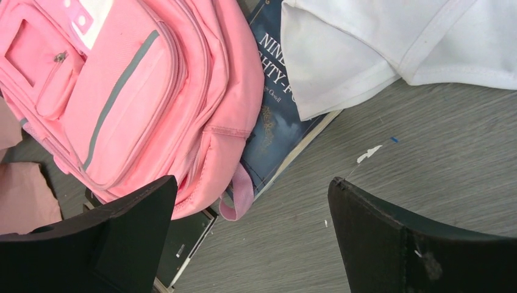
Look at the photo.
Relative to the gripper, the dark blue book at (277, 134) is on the right.
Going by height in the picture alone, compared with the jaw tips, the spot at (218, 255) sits lower.
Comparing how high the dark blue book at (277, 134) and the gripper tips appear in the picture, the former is higher.
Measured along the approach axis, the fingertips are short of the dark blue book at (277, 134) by 110 mm.
